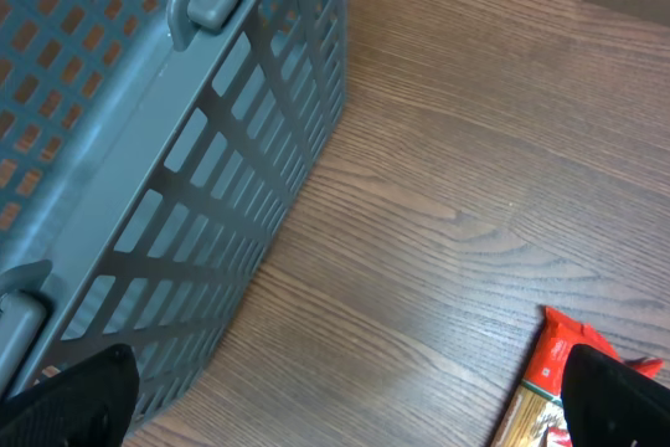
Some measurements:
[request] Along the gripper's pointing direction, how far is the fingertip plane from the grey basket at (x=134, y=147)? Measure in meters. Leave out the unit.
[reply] 0.043
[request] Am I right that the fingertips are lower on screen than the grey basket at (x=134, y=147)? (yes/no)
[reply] Yes
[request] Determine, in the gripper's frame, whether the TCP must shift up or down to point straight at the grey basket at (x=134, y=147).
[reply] up
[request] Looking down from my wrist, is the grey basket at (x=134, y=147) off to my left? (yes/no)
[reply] Yes
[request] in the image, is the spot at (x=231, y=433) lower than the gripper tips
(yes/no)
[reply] Yes
